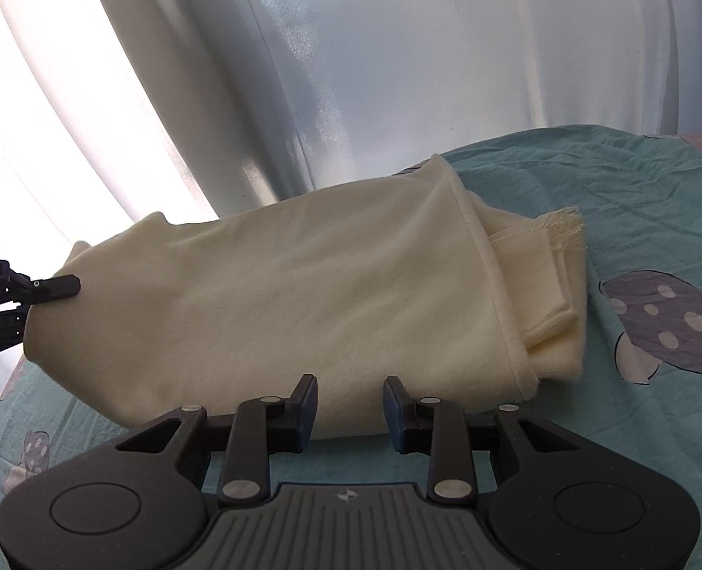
Q1. Where in the image do you see a teal sheet, and how far from the camera (in cm)?
A1. (631,201), 24 centimetres

Q2. Tell me the distance from the camera to point (642,429). Round it.
A2. 13 centimetres

Q3. Verify: point (223,80) has smaller depth from the camera than point (494,250). (Y/N)
A3. N

